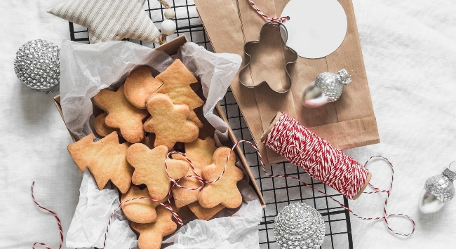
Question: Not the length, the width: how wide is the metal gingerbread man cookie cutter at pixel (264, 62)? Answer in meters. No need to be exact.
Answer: 0.06 meters.

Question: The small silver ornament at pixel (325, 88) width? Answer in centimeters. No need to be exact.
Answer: 3 centimeters.

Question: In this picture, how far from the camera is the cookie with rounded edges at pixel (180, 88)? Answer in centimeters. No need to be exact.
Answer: 67 centimeters.

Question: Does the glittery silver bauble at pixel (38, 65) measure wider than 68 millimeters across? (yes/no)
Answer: No.

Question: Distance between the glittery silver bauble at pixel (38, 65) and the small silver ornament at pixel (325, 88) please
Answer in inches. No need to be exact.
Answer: 11 inches.

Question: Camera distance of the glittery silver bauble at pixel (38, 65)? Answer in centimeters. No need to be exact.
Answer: 67 centimeters.

